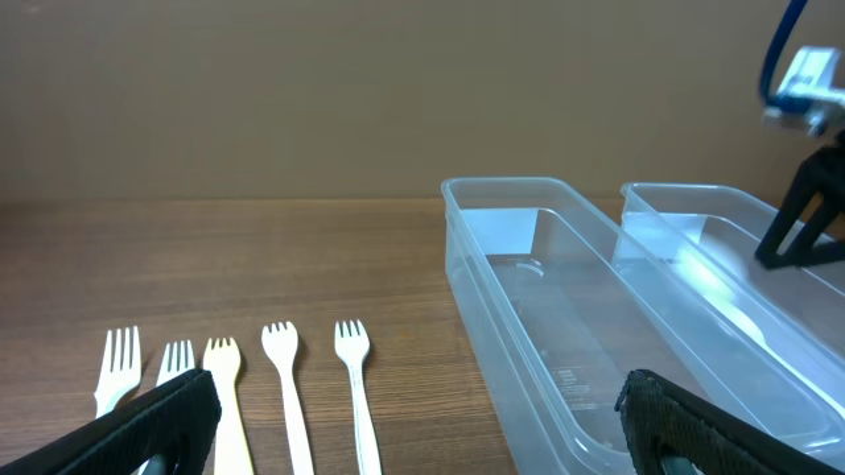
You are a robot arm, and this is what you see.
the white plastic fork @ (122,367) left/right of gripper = left
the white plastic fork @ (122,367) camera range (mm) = 328
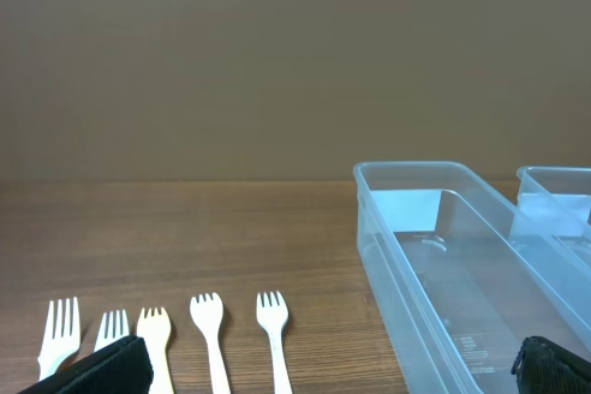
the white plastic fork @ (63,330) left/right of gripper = left
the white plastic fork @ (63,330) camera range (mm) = 331
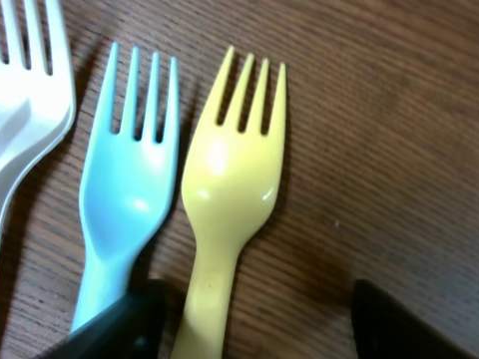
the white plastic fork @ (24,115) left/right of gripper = left
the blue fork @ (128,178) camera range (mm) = 92
